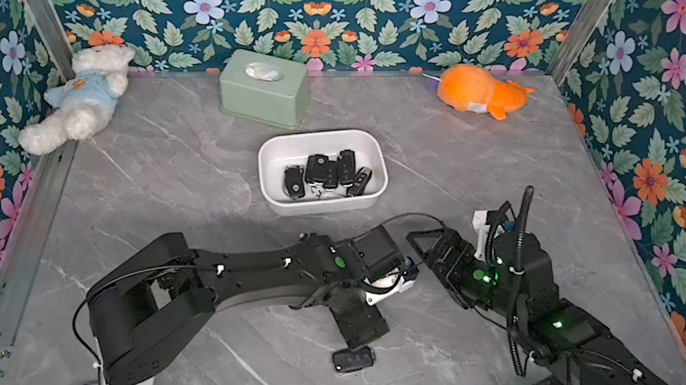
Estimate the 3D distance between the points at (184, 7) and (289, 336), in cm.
70.6
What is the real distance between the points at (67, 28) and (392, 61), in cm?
76.8
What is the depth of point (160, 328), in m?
0.456
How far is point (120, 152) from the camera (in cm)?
108.8
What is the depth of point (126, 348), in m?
0.456
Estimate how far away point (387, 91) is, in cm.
120.0
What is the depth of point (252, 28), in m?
1.167
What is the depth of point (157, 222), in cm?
98.0
